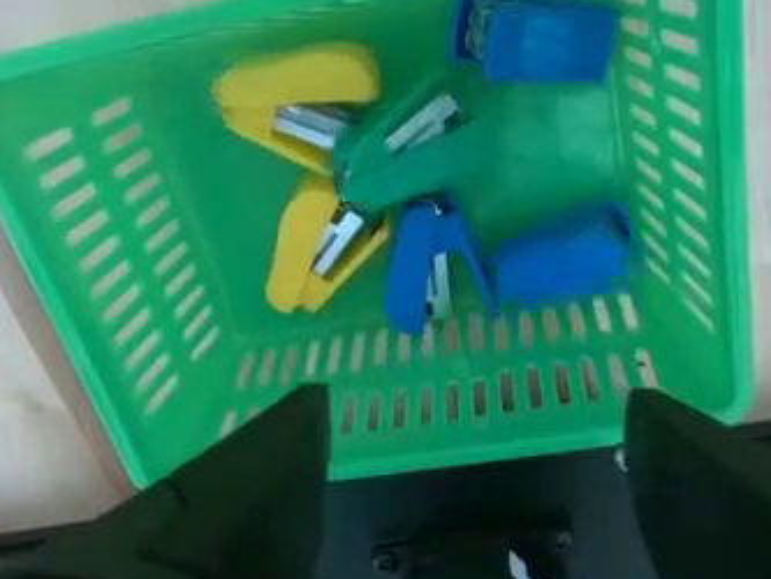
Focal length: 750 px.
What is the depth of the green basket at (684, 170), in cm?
15.4
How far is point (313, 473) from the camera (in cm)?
9.1
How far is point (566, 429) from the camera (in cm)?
17.0
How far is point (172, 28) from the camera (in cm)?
13.4
